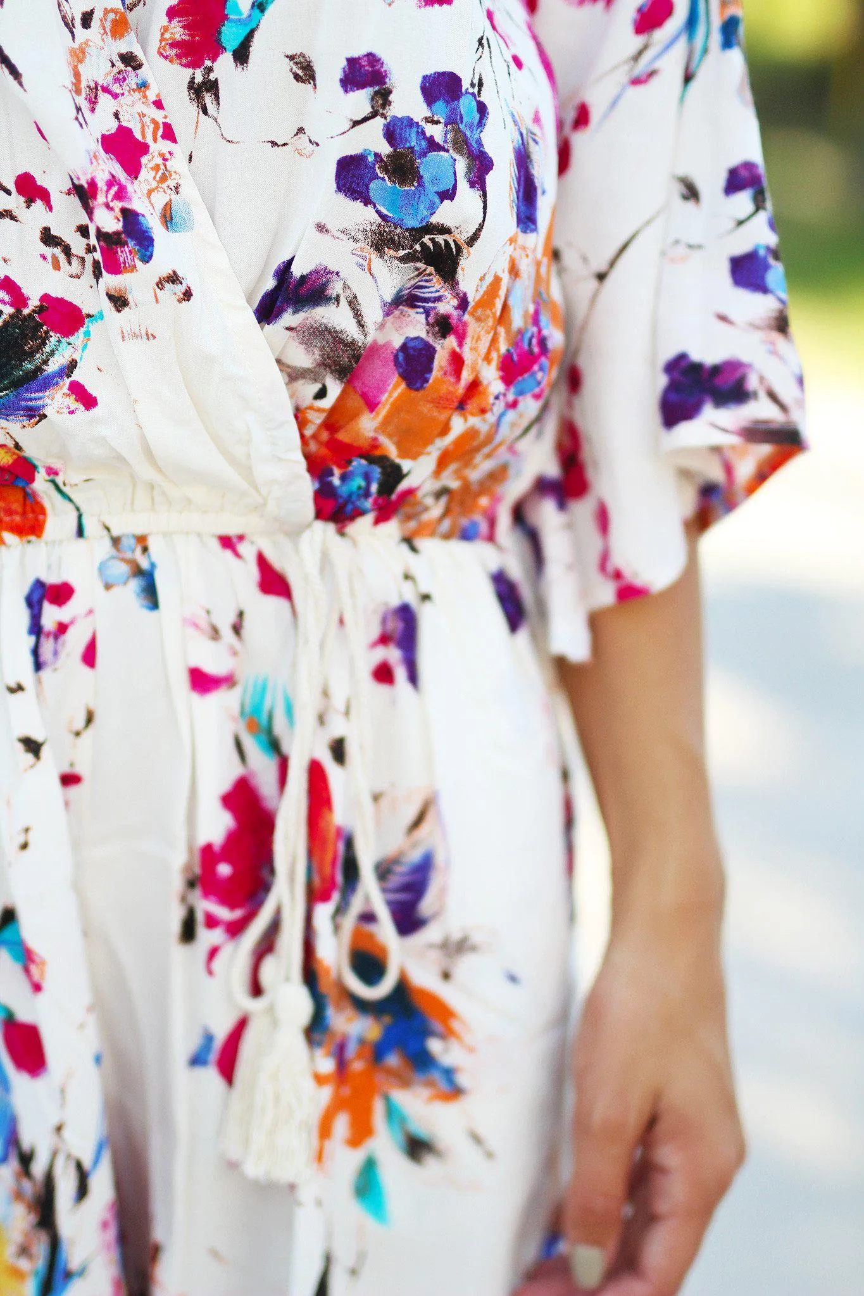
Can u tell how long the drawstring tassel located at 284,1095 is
I'd guess 9.5 centimeters.
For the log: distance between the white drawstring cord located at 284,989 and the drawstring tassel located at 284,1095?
Looks like 4.9 centimeters.
